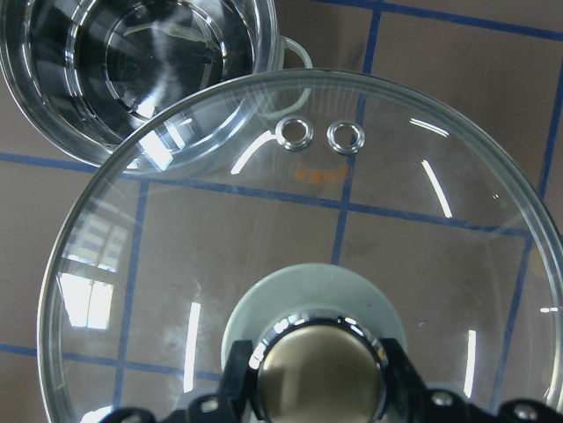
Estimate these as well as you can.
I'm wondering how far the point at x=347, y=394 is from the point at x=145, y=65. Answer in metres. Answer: Roughly 0.421 m.
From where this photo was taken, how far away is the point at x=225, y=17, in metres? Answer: Roughly 0.428 m.
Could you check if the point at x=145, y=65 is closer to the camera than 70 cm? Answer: Yep.
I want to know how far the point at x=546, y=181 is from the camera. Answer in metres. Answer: Roughly 0.494 m.
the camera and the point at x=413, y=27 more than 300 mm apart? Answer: Yep.
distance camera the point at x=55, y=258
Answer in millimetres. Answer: Roughly 199 mm.
